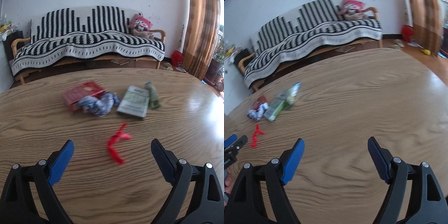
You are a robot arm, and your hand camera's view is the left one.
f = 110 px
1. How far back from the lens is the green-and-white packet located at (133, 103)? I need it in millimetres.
219
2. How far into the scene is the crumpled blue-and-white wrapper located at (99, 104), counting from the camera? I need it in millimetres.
181
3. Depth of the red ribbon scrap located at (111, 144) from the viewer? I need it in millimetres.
165
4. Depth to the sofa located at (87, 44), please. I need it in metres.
0.748
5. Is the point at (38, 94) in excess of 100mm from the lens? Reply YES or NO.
YES
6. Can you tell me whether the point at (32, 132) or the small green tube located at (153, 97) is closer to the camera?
point at (32, 132)
